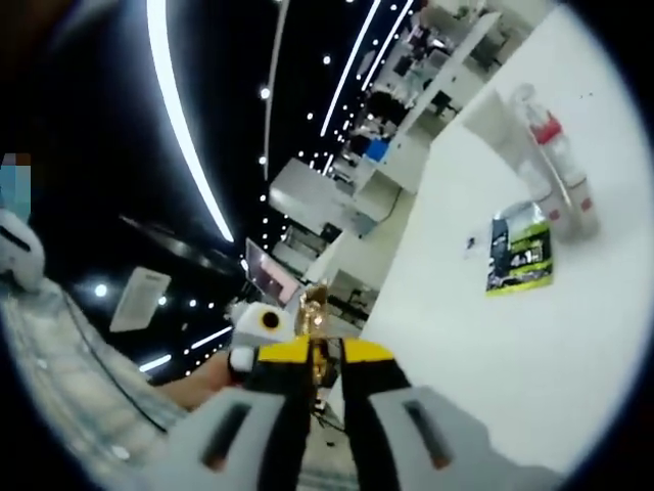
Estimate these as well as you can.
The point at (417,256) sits 52 centimeters from the camera.
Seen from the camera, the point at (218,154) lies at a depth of 273 centimeters.
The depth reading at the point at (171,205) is 232 centimeters.
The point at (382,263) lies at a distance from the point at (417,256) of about 172 centimeters.
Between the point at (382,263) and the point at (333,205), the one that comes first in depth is the point at (382,263).
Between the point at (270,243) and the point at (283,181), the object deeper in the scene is the point at (270,243).
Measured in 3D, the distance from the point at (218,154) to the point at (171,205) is 103 centimeters.
